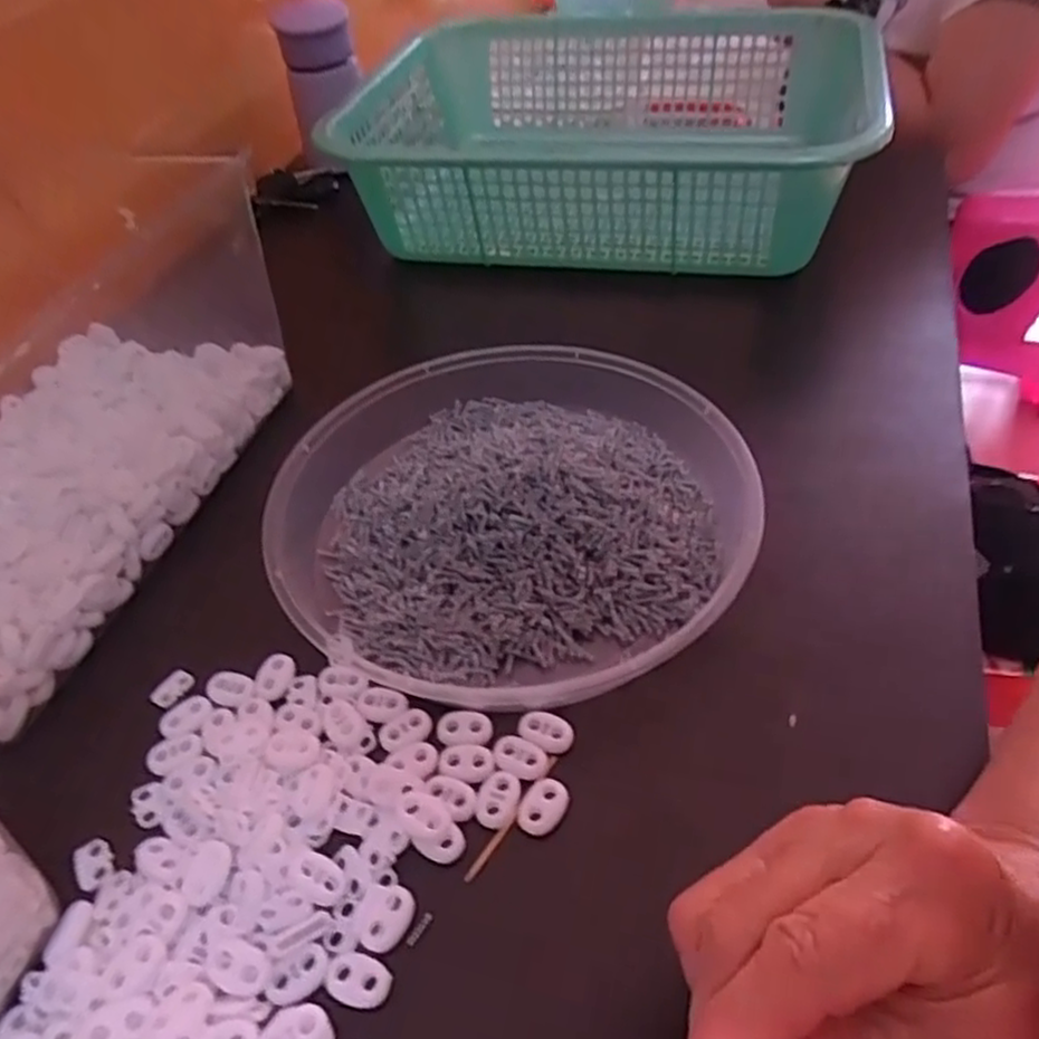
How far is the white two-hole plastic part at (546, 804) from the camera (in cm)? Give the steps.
Edge pixels: (559, 781), (525, 833)
Real size ≈ 2.4 cm
Size in pixels = sqrt((559 - 525)^2 + (833 - 781)^2) = 62 px
Focal length ≈ 790 px
Depth = focal length * real size / size in pixels = 790 * 2.4 / 62 = 30.6 cm
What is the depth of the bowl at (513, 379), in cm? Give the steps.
Edge pixels: (263, 527), (764, 527)
Real size ≈ 25.2 cm
Size in pixels = 764 - 263 = 501 px
Depth = focal length * real size / size in pixels = 790 * 25.2 / 501 = 39.7 cm
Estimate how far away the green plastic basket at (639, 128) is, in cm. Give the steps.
Edge pixels: (312, 135), (891, 135)
Real size ≈ 46.3 cm
Size in pixels = 891 - 312 = 579 px
Depth = focal length * real size / size in pixels = 790 * 46.3 / 579 = 63.2 cm
